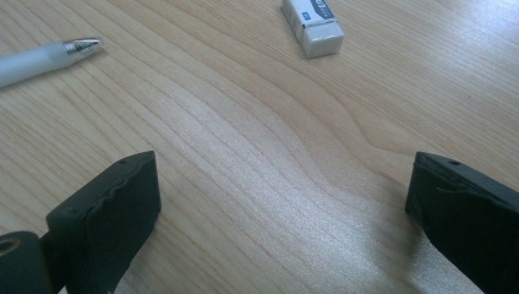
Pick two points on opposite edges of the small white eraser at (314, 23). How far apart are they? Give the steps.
Physical size: about 2.0 cm
Endpoints: (295, 33), (334, 14)
Size in pixels = sqrt((334 - 295)^2 + (33 - 14)^2) = 43 px
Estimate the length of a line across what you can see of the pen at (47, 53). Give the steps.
Physical size: about 1.1 cm
Endpoints: (45, 45), (52, 68)
Size in pixels = sqrt((52 - 45)^2 + (68 - 45)^2) = 24 px
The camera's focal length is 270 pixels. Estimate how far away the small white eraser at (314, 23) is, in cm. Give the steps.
Distance = focal length * physical size / size in pixels = 270 * 2.0 / 43 = 12.6 cm
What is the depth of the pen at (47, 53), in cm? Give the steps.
Distance = focal length * physical size / size in pixels = 270 * 1.1 / 24 = 12.4 cm
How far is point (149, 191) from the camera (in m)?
0.078
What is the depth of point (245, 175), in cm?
10.4
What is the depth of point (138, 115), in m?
0.117
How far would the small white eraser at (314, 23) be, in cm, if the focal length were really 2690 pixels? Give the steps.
Distance = focal length * physical size / size in pixels = 2690 * 2.0 / 43 = 125.1 cm
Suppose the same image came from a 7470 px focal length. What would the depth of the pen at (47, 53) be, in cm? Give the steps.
Distance = focal length * physical size / size in pixels = 7470 * 1.1 / 24 = 342.4 cm
